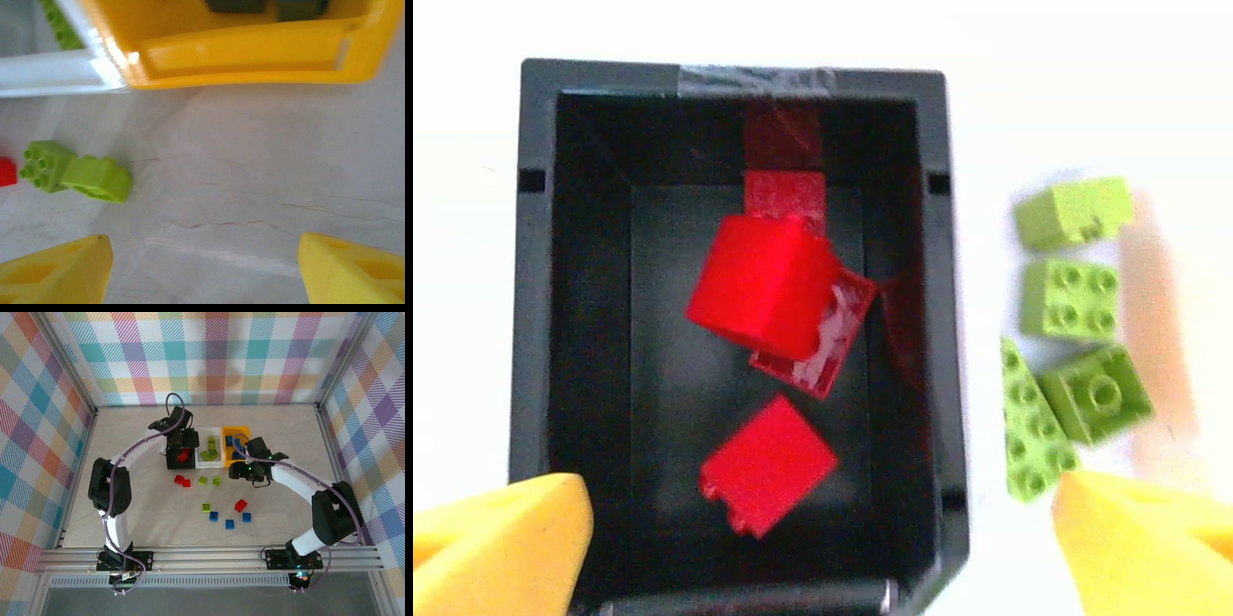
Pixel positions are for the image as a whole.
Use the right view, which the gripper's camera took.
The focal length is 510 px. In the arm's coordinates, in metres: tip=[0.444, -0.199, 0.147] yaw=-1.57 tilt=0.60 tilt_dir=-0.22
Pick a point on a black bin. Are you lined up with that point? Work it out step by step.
Black bin: pixel (534, 320)
Where the gripper would land, going straight down: (782, 442)
Gap right in the image ≈ -0.068 m
Gap up in the image ≈ 0.037 m
Image right, in the arm's axes = (cos(yaw), sin(yaw)) = (cos(-1.57), sin(-1.57)) = (0.001, -1.000)
Image up, in the arm's axes = (-sin(yaw), cos(yaw)) = (1.000, 0.001)
Move = gap right · image right + gap up · image up = -0.068 · (0.001, -1.000) + 0.037 · (1.000, 0.001) = (0.037, 0.068) m
Target = tip + move = (0.444, -0.199) + (0.037, 0.068) = (0.481, -0.131) m
Length of the move = √(0.037² + 0.068²) = 0.077 m
Lined up (within 0.02 m)? 0.077 ≥ 0.02, so no
